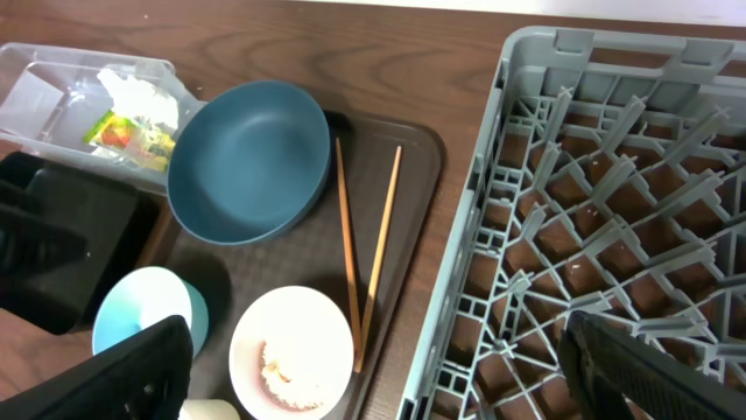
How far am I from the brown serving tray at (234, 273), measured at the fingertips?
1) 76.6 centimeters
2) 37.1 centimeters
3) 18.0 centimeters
2
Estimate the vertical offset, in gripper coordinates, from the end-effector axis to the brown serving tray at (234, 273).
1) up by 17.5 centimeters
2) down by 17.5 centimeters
2
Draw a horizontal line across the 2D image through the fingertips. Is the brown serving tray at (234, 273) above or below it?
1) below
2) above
2
